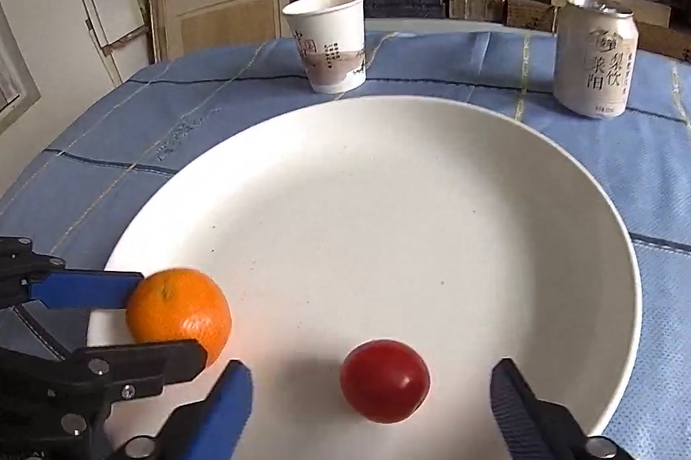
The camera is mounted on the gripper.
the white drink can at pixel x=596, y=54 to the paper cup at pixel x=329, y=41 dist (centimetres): 21
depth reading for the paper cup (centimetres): 31
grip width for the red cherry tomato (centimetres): 3
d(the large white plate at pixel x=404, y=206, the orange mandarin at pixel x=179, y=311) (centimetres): 13
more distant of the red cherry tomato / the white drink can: white drink can
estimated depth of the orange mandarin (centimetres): 15
